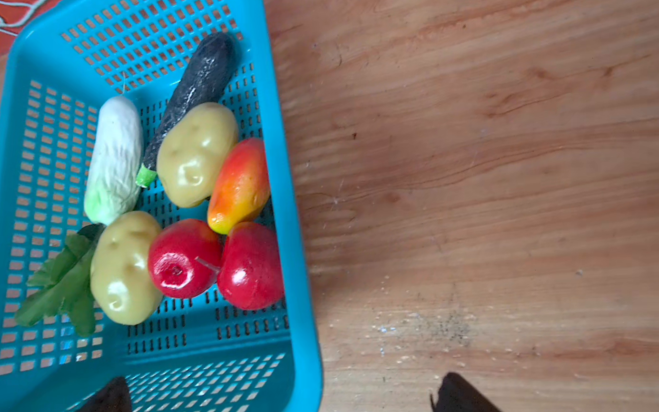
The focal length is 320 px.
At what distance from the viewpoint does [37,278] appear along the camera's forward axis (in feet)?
0.78

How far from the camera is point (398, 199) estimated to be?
26.9 centimetres

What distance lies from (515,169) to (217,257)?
235 mm

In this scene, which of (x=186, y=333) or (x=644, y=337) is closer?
(x=644, y=337)

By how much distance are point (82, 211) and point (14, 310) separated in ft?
0.33

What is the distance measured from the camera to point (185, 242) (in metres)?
0.24

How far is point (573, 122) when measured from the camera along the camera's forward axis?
257 mm

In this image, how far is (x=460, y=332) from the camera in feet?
0.78

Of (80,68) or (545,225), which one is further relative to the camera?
(80,68)

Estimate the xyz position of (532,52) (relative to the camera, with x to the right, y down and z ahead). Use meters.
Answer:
(0.157, -0.113, 0.276)

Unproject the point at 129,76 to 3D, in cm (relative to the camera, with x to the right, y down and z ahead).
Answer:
(-22.4, -13.6, 33.1)

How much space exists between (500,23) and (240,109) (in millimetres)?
239

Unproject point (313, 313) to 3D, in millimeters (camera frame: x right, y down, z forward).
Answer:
(-9, 50, 159)

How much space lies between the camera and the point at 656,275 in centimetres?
22.7

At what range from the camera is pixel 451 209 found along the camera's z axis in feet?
0.85

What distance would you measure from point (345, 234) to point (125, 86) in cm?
29.8

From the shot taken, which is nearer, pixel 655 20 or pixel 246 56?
pixel 655 20

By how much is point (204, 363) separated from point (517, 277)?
0.801 ft

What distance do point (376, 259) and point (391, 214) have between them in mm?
36

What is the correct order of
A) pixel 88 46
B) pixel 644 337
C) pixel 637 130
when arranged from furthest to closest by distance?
pixel 88 46, pixel 637 130, pixel 644 337

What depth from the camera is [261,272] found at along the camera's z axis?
0.22m

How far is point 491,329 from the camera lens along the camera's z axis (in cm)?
23.5

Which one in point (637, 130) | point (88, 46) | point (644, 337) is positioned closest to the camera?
point (644, 337)
